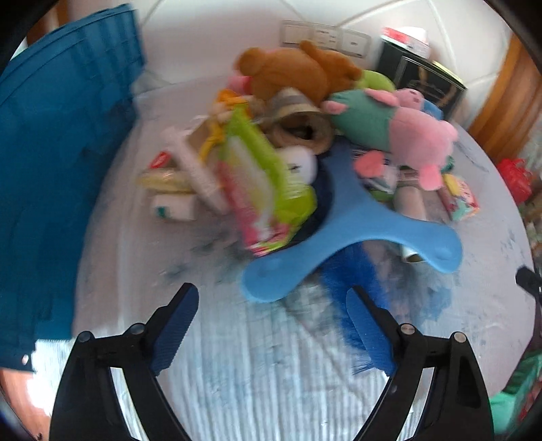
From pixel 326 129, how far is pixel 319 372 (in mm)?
282

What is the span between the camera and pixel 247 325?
7.65 inches

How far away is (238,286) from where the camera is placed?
0.698 feet

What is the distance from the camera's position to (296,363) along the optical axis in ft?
0.58

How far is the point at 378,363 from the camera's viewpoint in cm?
6.6

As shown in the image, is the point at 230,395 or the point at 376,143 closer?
the point at 230,395

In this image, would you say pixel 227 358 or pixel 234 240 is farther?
pixel 234 240

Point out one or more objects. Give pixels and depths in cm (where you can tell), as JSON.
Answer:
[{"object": "straw hat", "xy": [298, 122], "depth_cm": 23.7}, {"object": "dark blue container", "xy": [57, 169]}, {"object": "green-and-pink packet", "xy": [261, 183]}, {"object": "brown teddy", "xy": [298, 68], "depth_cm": 21.4}, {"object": "pink pig plush", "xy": [416, 139], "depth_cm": 17.4}, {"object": "pale patterned cloth", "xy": [236, 356], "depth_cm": 17.9}]

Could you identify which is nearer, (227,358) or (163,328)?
(163,328)

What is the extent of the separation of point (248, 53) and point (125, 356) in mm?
307

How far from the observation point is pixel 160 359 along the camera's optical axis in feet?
0.20

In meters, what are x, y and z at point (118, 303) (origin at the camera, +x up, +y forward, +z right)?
(-0.090, 0.194, -0.187)

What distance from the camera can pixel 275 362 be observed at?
0.580ft

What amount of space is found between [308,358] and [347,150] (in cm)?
25.0

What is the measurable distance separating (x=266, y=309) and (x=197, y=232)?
0.12 metres

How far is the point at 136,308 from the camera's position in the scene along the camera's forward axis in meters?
0.19

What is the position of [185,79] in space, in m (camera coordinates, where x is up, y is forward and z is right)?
(0.453, 0.470, -0.258)

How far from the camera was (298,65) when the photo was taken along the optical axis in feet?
0.70
